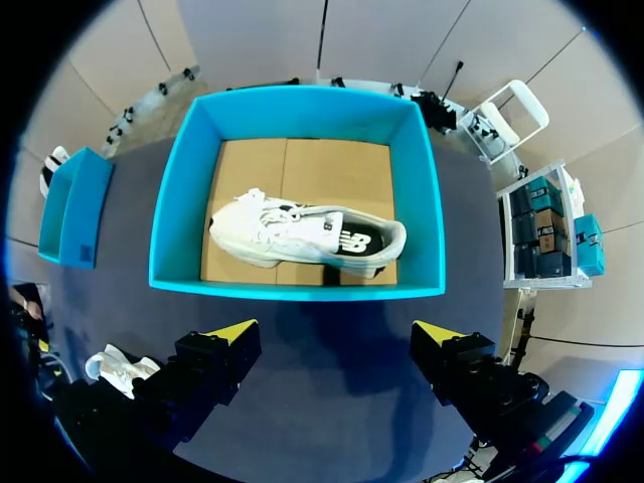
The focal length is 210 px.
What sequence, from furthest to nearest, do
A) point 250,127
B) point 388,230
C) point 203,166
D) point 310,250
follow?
point 250,127
point 203,166
point 388,230
point 310,250

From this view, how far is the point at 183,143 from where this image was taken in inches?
8.96

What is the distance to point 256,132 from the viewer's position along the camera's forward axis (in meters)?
0.35

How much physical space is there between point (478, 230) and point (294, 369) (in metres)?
0.49

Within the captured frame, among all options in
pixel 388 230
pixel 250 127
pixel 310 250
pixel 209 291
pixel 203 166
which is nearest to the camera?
pixel 209 291

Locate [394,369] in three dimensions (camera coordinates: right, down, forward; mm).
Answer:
(112, 233, 346)

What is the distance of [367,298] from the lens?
0.724 feet

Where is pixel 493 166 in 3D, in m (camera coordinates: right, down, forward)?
(1.479, -0.763, 1.485)

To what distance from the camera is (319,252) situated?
25.7 centimetres

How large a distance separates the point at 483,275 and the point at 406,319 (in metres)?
0.22

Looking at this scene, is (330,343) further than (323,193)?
No

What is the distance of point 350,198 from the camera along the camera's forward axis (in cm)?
37.6

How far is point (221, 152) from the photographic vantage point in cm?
35.4

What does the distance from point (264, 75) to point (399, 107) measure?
4.651 feet

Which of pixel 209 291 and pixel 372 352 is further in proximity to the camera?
pixel 372 352

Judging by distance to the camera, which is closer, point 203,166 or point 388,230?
point 388,230

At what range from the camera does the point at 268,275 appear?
0.34 m

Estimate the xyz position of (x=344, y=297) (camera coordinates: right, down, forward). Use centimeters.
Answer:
(0.9, 5.2, 21.8)

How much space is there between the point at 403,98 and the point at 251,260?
1811mm

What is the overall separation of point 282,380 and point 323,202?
331 millimetres

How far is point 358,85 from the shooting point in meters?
1.32

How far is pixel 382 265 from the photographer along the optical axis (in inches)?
10.70

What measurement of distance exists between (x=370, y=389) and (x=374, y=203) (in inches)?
13.95
